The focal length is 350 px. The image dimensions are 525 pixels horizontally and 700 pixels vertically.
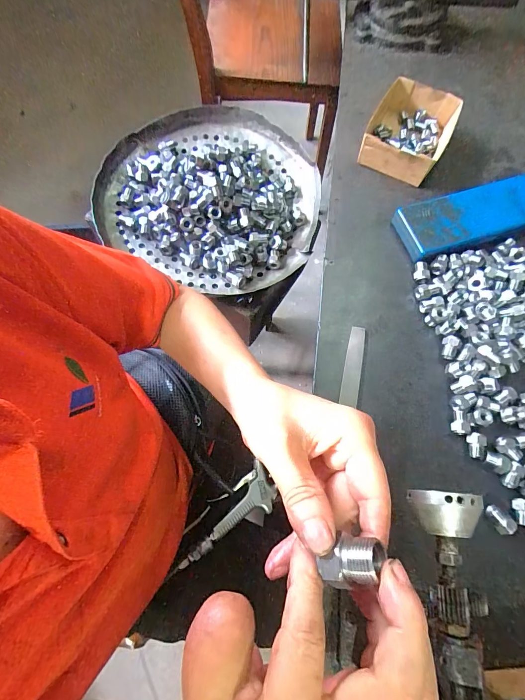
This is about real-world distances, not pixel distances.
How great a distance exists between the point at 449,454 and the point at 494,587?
15.2 cm

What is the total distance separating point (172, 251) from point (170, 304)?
0.268 metres

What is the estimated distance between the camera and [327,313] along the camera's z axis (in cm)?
51.0

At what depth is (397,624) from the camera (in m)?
0.137

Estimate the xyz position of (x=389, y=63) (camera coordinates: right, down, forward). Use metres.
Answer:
(0.261, -0.589, 0.713)

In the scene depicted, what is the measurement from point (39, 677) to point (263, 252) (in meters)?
0.533

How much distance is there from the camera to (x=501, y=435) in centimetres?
44.5

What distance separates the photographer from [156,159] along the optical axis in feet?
1.986

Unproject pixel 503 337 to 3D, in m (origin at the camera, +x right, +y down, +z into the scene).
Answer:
(0.329, -0.017, 0.474)

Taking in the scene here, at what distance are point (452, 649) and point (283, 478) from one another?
0.194 meters

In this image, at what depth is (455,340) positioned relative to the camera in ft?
1.580

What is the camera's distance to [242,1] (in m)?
1.030

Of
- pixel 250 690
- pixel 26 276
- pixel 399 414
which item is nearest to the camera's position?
pixel 250 690

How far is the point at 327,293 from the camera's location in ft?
1.703

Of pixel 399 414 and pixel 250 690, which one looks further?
pixel 399 414

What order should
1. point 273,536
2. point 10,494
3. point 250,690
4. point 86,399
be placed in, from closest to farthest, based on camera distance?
1. point 250,690
2. point 10,494
3. point 86,399
4. point 273,536

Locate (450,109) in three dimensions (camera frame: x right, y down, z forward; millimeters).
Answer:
(326, -417, 602)

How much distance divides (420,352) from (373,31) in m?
0.688

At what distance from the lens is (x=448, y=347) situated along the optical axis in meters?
0.482

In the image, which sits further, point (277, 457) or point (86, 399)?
point (86, 399)

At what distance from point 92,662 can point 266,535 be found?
0.273 metres

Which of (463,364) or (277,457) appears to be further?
(463,364)

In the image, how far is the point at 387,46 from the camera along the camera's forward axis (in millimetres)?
693
